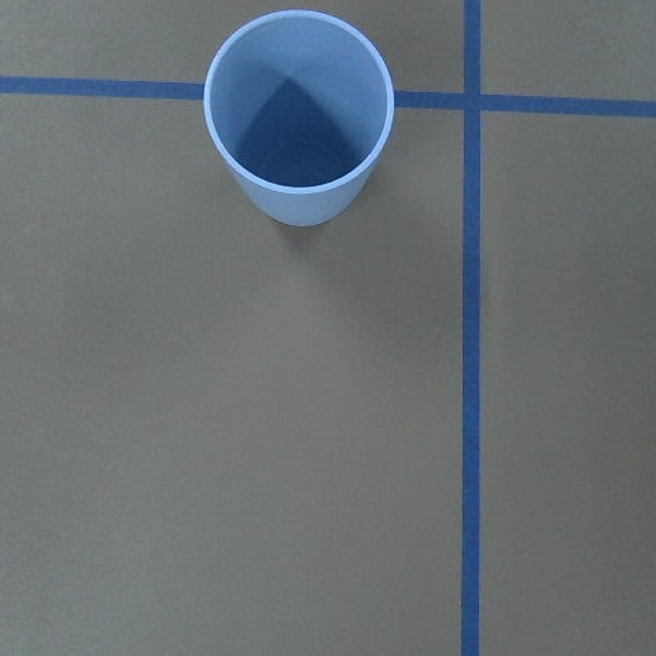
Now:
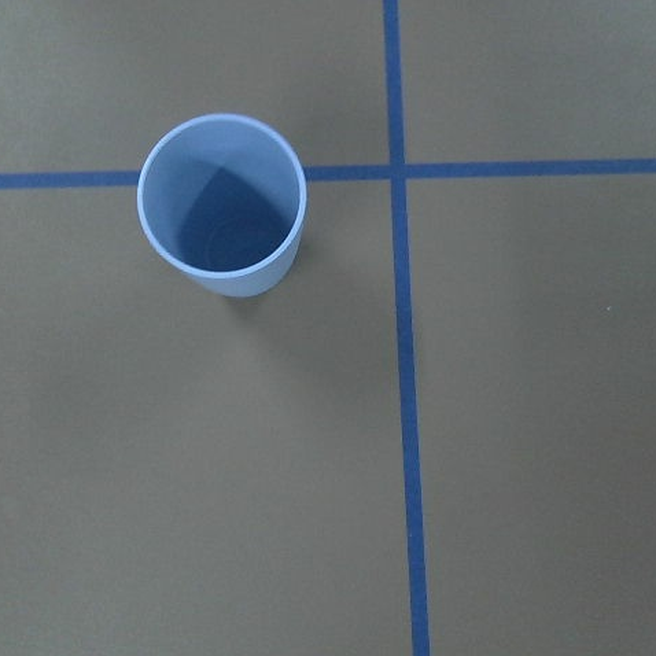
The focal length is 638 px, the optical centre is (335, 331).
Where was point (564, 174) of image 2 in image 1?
[652, 117]
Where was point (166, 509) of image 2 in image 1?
[205, 452]
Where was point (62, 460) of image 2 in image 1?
[94, 392]
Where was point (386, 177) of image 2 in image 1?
[459, 108]
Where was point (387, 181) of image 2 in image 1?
[460, 112]
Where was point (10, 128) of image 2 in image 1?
[50, 27]
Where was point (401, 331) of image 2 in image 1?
[466, 276]
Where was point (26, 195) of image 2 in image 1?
[65, 102]
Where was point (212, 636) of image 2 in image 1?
[247, 588]
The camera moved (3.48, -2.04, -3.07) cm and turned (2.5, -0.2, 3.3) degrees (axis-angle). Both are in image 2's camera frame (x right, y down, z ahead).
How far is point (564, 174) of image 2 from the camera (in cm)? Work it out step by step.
In image 1: (652, 117)
Lens distortion: small
With the camera's turn undone = (652, 117) rotated by (-2.5, 0.2, -3.3) degrees = (638, 130)
Shift in x = 638 − 564 = 74 px
Pixels from centre = 638 − 335 = 303 px
Depth = (focal length × move right − pixels from centre × move ahead) ÷ shift = (638 × 3.48 − 303 × (-3.07)) ÷ 74 = (2220.24 − (-930.21)) ÷ 74 = 3150.45 ÷ 74 = 42.6 cm
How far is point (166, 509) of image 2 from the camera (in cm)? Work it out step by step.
In image 1: (205, 452)
Lens distortion: small
With the camera's turn undone = (205, 452) rotated by (-2.5, 0.2, -3.3) degrees = (214, 488)
Shift in x = 214 − 166 = 48 px
Pixels from centre = 214 − 335 = -121 px
Depth = (focal length × move right − pixels from centre × move ahead) ÷ shift = (638 × 3.48 − (-121) × (-3.07)) ÷ 48 = (2220.24 − 371.47) ÷ 48 = 1848.77 ÷ 48 = 38.5 cm
